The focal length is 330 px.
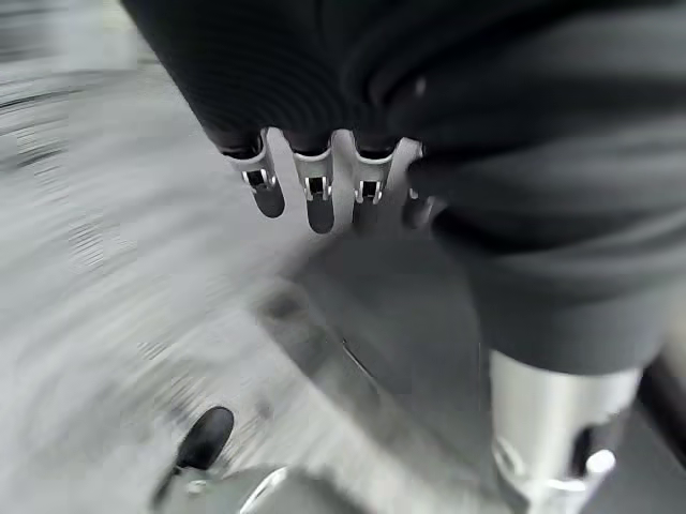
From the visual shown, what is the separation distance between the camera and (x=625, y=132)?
4.3cm

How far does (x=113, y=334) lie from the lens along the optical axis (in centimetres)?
60.5

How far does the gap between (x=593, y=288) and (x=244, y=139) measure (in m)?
0.113

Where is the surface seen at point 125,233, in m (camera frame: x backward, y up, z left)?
(-0.657, 0.082, 0.438)

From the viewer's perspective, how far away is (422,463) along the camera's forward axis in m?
0.840

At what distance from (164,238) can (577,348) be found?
758 millimetres

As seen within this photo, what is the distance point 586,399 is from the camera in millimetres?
70

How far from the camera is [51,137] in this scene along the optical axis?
63.8cm

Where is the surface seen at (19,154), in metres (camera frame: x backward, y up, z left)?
(-0.606, 0.221, 0.602)

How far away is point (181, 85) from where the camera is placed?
0.074 meters

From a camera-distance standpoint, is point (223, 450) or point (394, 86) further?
point (223, 450)

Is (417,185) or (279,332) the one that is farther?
(279,332)

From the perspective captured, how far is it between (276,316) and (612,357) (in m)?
0.723

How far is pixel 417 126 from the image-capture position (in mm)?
55

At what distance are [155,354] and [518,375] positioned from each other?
2.258 ft

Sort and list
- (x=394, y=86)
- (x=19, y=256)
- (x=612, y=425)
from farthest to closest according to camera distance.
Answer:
(x=19, y=256) > (x=612, y=425) > (x=394, y=86)

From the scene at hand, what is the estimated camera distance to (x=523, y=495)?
0.098 meters

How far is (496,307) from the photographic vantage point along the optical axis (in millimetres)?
68

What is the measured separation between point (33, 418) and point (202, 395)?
9.68 inches

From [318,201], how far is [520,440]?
126mm

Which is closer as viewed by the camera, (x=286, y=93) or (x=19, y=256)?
(x=286, y=93)

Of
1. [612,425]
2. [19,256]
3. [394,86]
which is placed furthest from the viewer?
[19,256]

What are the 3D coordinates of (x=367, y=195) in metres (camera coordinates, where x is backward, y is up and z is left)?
(-0.165, 0.040, -0.008)
